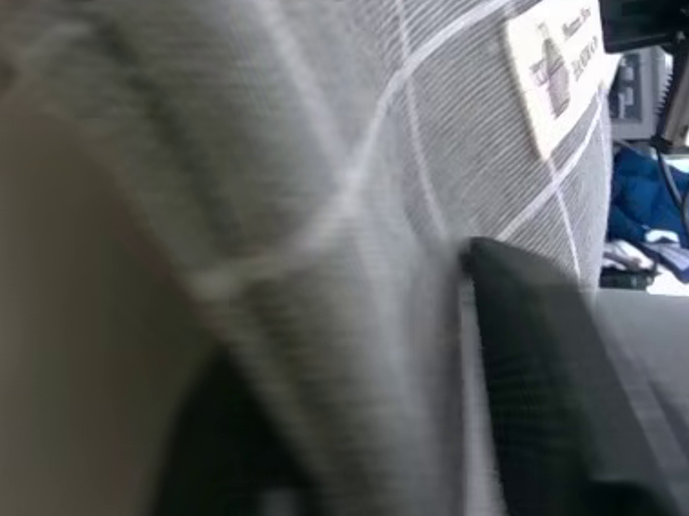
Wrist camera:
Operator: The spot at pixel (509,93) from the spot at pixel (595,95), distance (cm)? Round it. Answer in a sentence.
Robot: The segment joining the spot at pixel (509,93) and the spot at pixel (595,95) has a length of 4 centimeters.
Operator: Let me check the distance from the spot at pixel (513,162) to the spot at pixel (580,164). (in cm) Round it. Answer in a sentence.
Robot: A string stretched from the spot at pixel (513,162) to the spot at pixel (580,164) would measure 3 centimeters.
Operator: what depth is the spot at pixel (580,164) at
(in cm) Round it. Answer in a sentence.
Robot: The spot at pixel (580,164) is at a depth of 15 centimeters.
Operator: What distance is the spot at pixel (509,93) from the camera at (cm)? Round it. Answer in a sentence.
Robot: The camera sees the spot at pixel (509,93) at a depth of 12 centimeters.
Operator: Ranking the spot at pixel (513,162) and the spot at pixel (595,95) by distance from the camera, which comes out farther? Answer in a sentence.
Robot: Checking the spot at pixel (513,162) against the spot at pixel (595,95), the farther from the camera turns out to be the spot at pixel (595,95).
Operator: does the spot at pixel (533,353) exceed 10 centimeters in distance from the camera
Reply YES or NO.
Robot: NO
